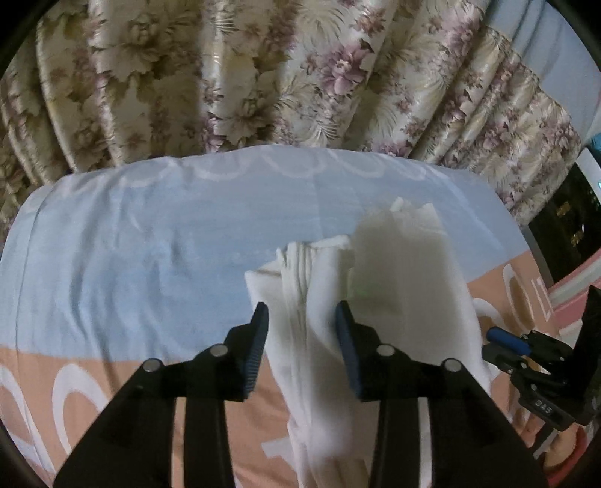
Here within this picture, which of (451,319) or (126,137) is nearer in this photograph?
(451,319)

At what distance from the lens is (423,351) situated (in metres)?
0.16

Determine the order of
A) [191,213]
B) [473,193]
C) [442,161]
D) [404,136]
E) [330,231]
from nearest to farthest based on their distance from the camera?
[191,213] < [330,231] < [473,193] < [404,136] < [442,161]

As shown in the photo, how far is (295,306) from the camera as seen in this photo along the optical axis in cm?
17.7

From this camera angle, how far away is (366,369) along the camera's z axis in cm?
6.9

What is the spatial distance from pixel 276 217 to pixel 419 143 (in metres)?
0.56

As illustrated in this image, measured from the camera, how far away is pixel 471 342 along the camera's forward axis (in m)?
0.16

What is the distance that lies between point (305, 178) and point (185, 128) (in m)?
0.39

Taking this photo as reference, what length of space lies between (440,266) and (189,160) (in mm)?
316

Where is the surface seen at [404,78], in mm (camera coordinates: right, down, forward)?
(236, -382, 383)

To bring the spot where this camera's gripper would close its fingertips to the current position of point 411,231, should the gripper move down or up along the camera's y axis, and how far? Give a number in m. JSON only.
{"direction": "up", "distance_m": 0.051}

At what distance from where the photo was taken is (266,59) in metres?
0.35

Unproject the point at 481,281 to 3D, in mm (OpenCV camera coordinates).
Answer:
(270, 52, 263)

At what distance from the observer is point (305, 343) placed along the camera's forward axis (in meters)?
0.15

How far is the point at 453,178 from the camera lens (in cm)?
38.4

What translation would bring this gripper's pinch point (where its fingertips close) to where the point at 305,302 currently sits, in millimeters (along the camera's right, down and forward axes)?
(4, 8, 43)

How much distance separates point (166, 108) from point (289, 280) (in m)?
0.47

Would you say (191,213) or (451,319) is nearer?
(451,319)

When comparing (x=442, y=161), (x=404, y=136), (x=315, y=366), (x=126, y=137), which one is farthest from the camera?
(x=442, y=161)

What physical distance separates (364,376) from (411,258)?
0.17m

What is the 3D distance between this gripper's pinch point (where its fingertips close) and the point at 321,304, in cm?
3.6

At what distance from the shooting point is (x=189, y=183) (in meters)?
0.23

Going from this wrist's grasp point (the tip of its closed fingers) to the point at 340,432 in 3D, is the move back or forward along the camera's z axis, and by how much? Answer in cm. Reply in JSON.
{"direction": "back", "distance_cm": 2.1}

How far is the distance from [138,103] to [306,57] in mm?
337

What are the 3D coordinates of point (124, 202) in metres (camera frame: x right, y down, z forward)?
(-0.195, -0.049, 0.199)

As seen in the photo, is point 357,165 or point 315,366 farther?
point 357,165

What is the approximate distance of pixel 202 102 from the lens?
14.97 inches
